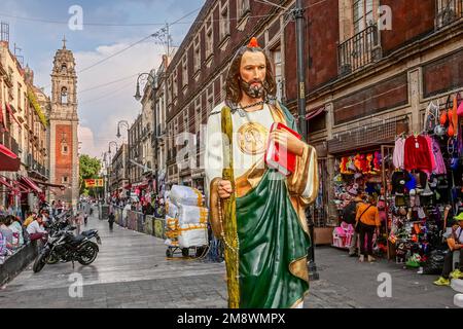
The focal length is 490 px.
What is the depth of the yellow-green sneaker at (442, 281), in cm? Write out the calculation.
Opposite edges: (433, 282), (449, 283)
Actual size parallel to the image plane ≈ 25.2 cm
Size in pixels = √((449 - 433)² + (283 - 282)²) = 16 px
Distance = focal length × actual size / size in pixels = 490 × 25.2 / 16 = 771.8 cm
